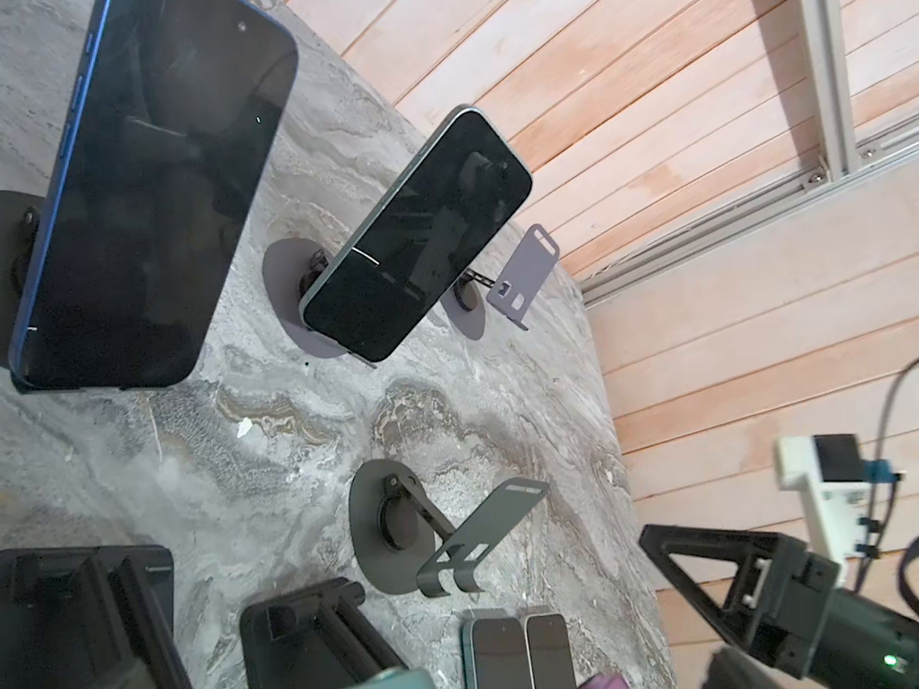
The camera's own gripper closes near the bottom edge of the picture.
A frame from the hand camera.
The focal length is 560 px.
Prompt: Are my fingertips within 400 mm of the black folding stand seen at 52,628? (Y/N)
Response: Y.

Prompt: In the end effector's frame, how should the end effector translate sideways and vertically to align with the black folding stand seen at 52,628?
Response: Left by 133 mm / down by 80 mm.

